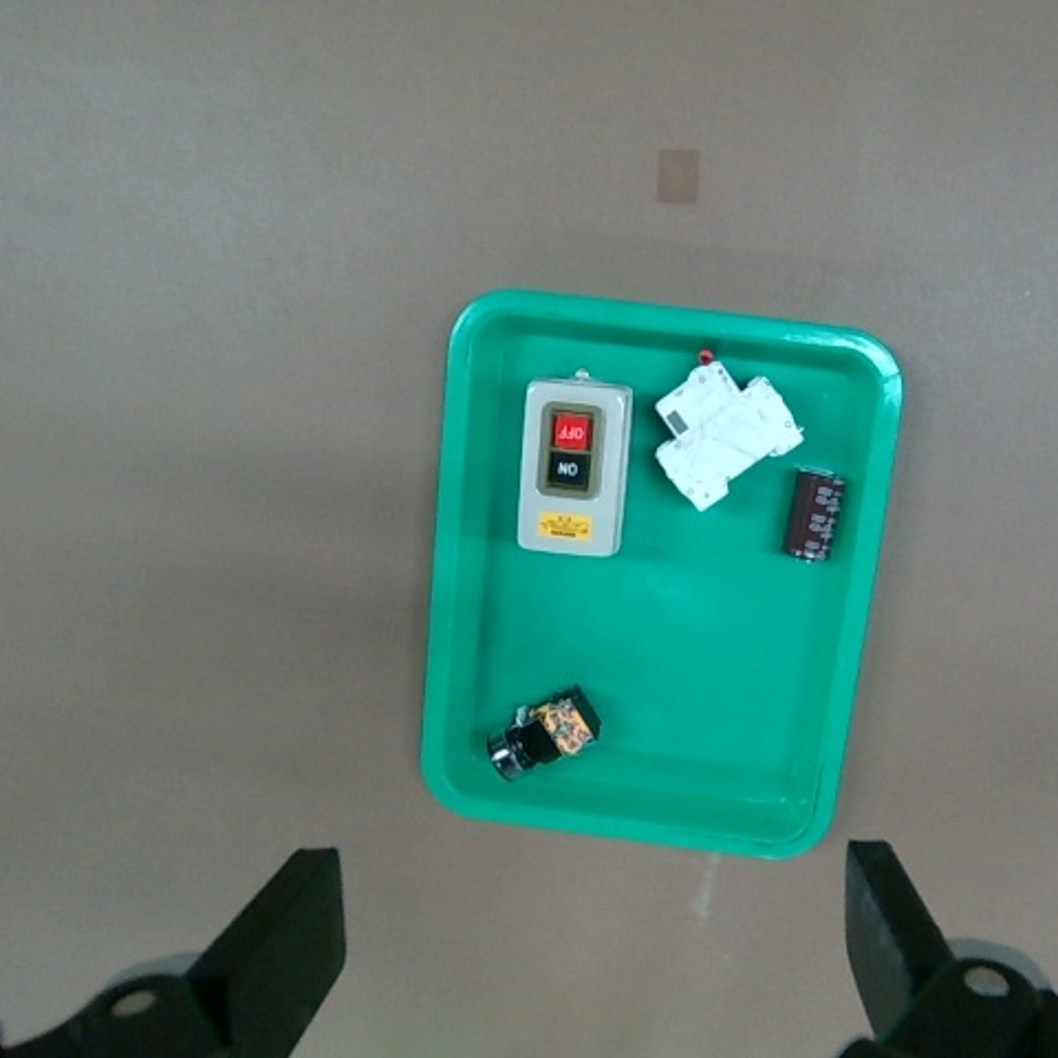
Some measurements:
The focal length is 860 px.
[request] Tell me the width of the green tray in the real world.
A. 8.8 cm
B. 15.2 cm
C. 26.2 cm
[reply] C
